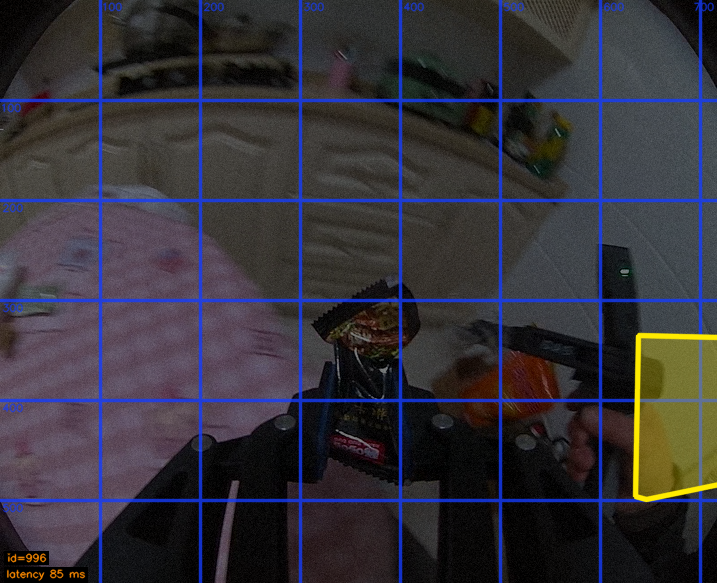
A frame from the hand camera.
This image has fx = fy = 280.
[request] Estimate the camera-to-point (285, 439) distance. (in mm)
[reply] 69 millimeters
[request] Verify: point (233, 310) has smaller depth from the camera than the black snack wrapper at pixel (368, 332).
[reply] no
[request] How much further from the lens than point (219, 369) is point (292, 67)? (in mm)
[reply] 458 millimeters
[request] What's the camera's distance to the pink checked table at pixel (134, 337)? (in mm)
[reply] 142 millimeters
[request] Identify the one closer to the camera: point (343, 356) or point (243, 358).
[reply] point (343, 356)
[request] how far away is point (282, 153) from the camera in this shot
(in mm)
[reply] 567 millimeters
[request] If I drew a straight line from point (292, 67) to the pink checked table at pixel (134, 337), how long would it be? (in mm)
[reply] 882 millimeters
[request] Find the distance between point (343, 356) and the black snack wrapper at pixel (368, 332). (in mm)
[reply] 15 millimeters
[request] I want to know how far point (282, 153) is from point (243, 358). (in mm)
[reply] 567 millimeters
